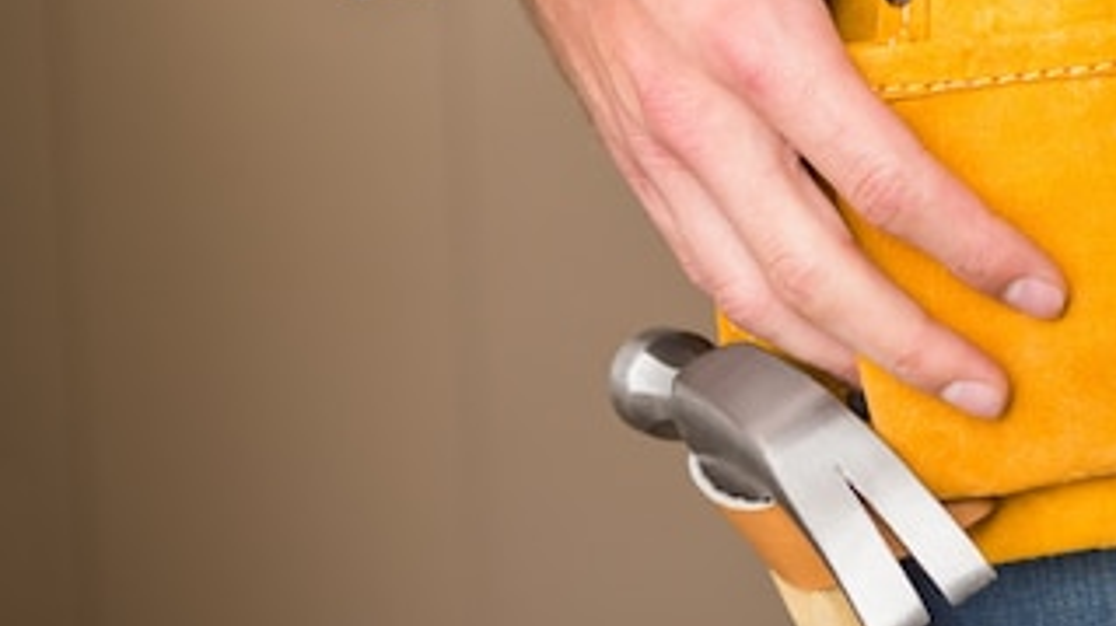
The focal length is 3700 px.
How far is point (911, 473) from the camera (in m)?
1.008
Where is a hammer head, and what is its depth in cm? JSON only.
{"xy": [802, 470], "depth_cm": 100.2}
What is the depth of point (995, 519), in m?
1.037
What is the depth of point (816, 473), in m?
1.004
